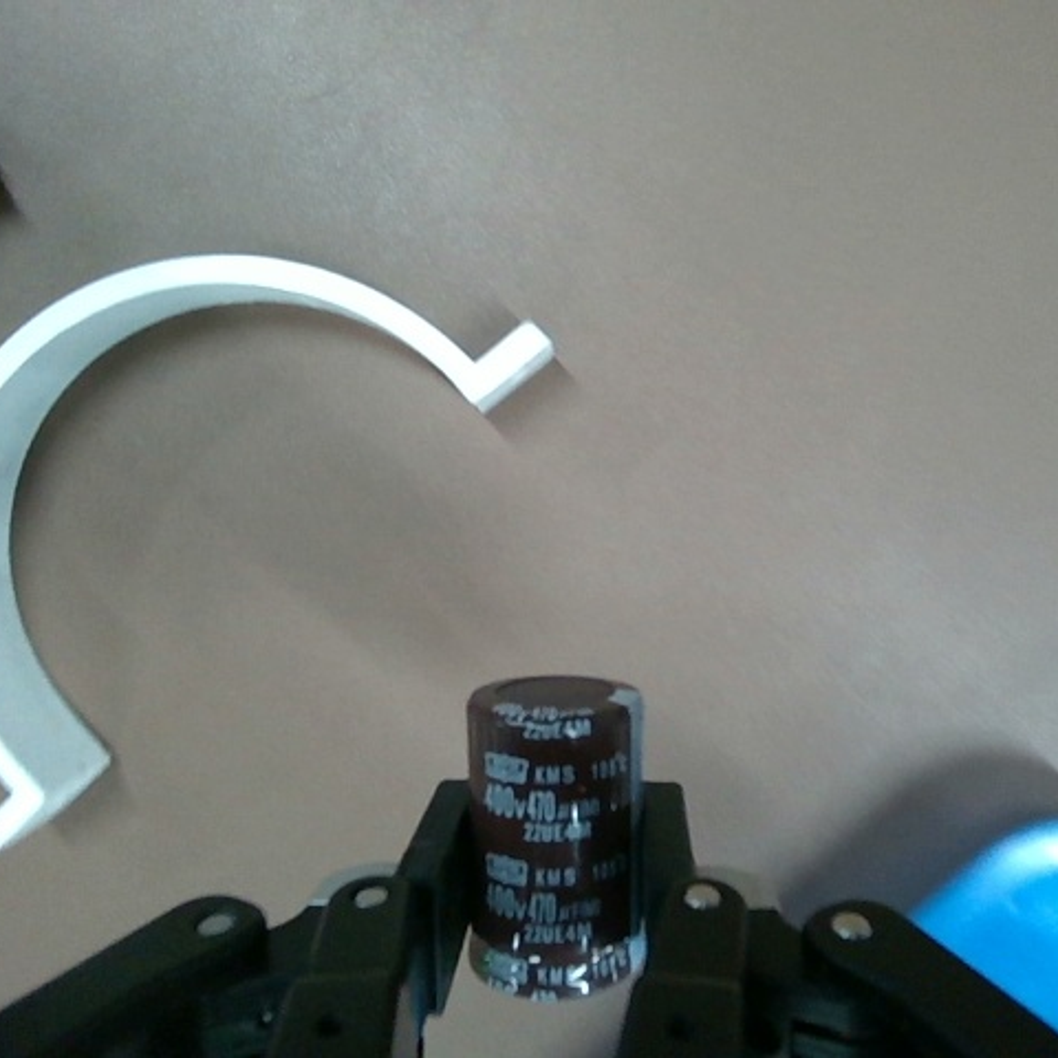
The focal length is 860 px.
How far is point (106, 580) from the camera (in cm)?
24.1
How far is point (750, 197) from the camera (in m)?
0.232
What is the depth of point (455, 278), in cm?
23.3
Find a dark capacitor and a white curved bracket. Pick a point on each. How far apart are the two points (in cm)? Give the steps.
Dark capacitor: at (547, 832), depth ≈ 12.8 cm
White curved bracket: at (27, 380), depth ≈ 21.7 cm
Gap across the image ≈ 16.4 cm
Depth gap = 21.7 - 12.8 = 8.9 cm
Distance = √(gap across the image² + depth gap²) = √(16.4² + 8.9²) = 18.7 cm
